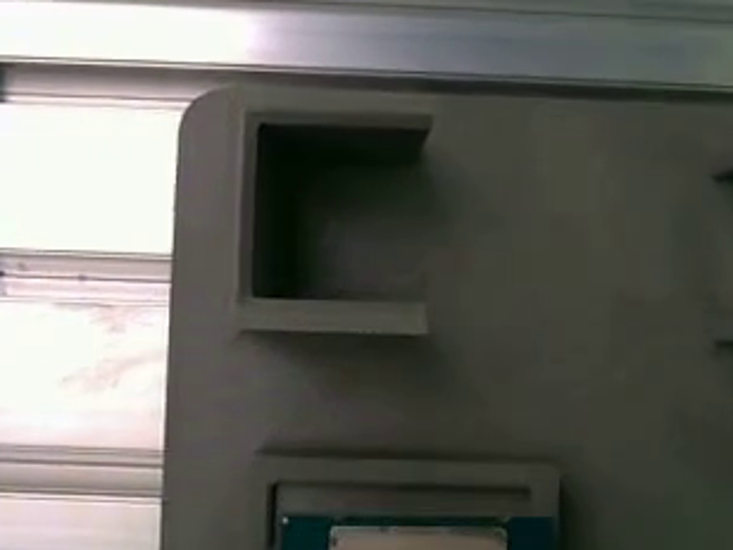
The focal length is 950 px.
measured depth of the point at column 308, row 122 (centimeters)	15.1
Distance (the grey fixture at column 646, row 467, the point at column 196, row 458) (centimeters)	8.9
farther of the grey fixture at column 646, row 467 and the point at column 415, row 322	grey fixture at column 646, row 467
